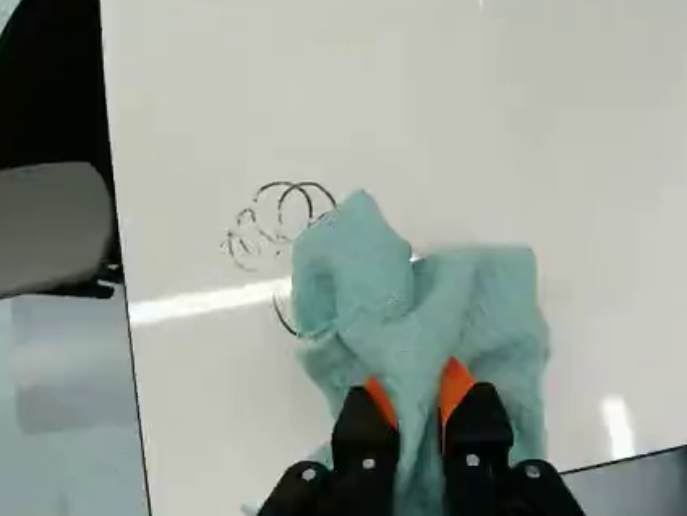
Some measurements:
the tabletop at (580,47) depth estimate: 0.29 m
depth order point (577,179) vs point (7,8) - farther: Point (7,8)
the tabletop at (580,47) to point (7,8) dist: 0.78 m
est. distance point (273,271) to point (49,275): 0.16 m
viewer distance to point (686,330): 0.23 m
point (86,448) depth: 1.09 m
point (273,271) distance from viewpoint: 0.29 m
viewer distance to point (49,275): 0.31 m
